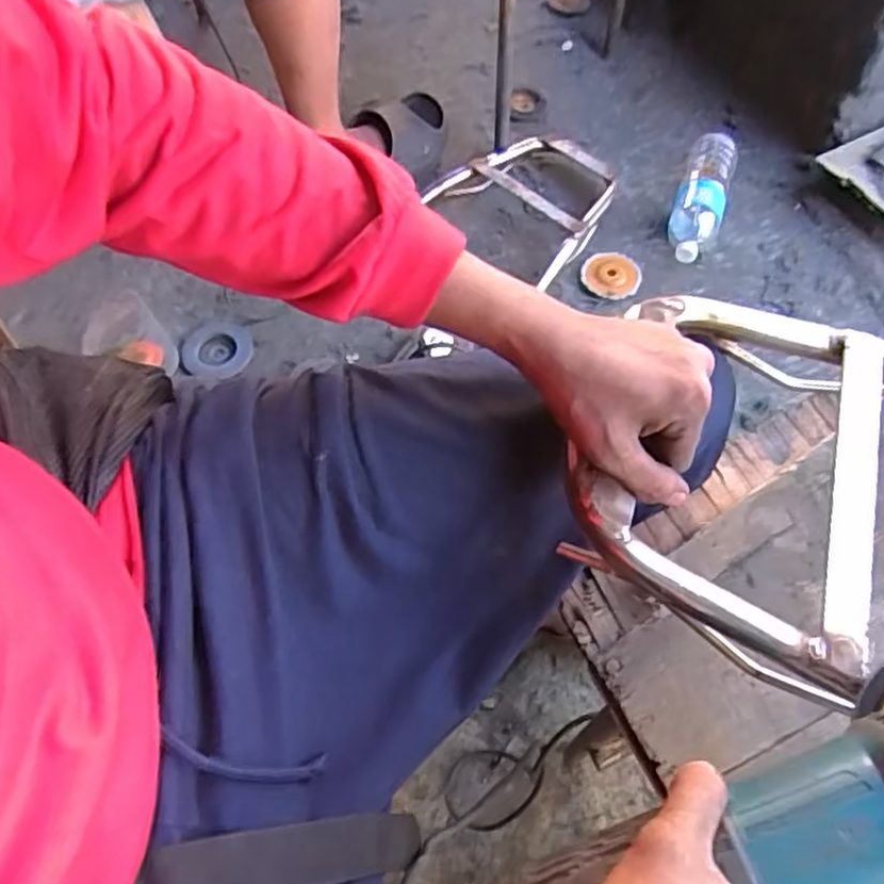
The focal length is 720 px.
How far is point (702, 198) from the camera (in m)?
1.119
